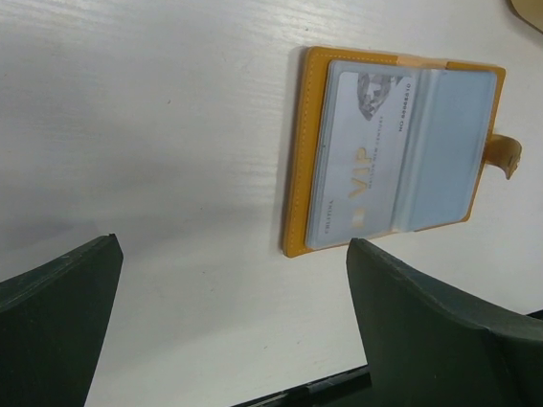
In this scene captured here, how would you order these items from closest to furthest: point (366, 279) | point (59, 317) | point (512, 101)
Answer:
1. point (59, 317)
2. point (366, 279)
3. point (512, 101)

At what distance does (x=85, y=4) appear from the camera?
135 mm

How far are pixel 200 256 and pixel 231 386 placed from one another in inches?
3.47

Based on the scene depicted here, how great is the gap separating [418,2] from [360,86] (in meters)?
0.061

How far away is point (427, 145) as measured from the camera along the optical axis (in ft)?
0.786

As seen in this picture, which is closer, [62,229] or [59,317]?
[59,317]

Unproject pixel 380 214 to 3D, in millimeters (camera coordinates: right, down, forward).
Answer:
(61, 6, 237)

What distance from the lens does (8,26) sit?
126mm

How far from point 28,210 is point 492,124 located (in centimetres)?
27.4

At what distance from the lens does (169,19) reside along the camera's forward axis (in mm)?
152

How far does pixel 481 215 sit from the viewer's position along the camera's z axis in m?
0.318

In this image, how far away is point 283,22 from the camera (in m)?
0.178

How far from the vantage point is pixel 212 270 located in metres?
0.200

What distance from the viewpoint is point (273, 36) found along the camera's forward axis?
0.178 m

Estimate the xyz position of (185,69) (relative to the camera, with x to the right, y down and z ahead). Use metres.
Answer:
(-0.034, -0.053, 0.161)

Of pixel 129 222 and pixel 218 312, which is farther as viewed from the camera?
pixel 218 312

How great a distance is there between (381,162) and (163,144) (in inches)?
4.62

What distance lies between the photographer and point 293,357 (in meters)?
0.254

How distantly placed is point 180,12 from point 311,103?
7.0 centimetres

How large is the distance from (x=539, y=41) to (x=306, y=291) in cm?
23.0

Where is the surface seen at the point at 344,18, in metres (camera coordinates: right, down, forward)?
(0.034, -0.086, 0.194)

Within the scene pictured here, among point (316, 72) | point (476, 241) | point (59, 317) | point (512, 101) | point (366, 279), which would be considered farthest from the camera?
point (476, 241)
